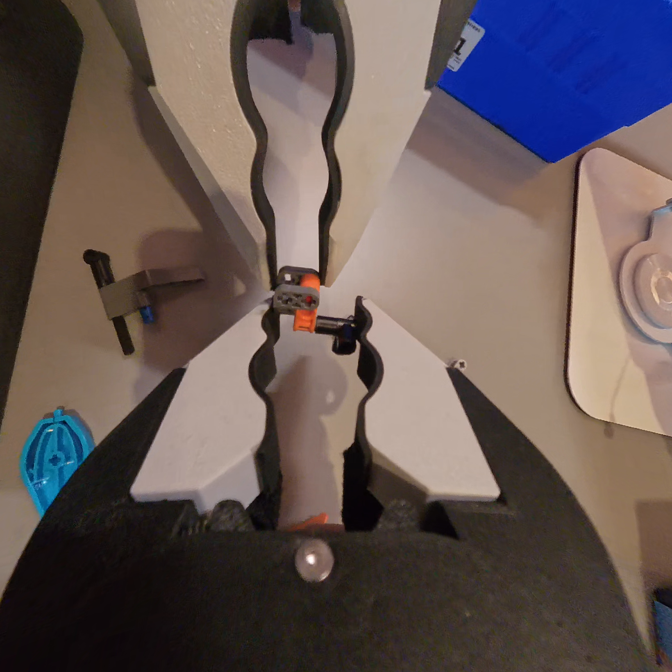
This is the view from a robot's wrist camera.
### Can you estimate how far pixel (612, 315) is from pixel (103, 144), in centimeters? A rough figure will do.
About 37 centimeters apart.

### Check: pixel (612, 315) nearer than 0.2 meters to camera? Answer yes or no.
no

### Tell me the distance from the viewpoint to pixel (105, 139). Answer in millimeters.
171 millimeters, roughly.

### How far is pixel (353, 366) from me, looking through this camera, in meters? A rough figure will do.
It's roughly 0.20 meters from the lens.

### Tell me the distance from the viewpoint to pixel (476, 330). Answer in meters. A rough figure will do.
Looks like 0.23 meters.

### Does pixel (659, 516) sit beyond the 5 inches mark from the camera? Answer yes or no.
yes

